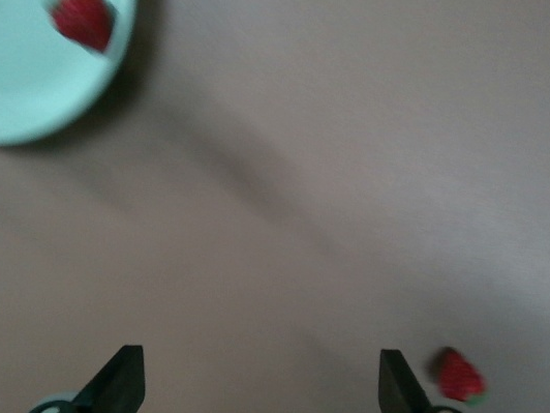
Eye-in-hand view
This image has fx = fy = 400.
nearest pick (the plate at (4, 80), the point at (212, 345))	the plate at (4, 80)
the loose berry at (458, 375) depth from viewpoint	10.7 inches
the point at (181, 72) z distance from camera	10.1 inches
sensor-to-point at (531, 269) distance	10.7 inches
